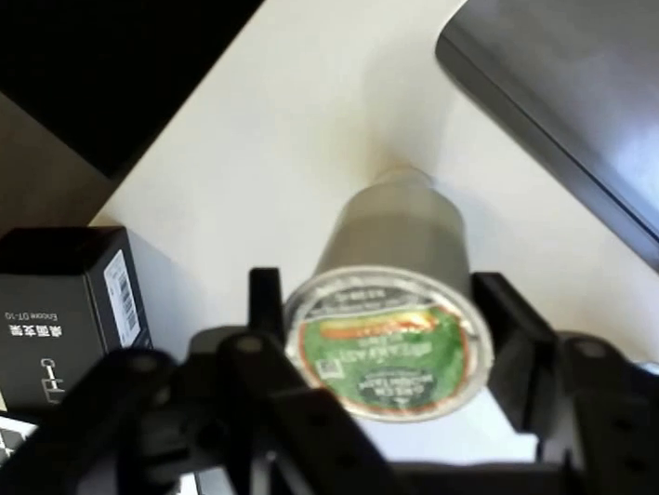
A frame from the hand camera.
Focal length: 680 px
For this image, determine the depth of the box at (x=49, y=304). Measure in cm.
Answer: 40.1
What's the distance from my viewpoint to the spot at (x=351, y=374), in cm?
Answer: 16.2
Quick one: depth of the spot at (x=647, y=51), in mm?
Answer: 368
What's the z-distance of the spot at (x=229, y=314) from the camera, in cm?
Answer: 47.4
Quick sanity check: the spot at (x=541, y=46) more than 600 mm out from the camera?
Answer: nope
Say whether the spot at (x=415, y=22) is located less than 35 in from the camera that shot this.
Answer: yep
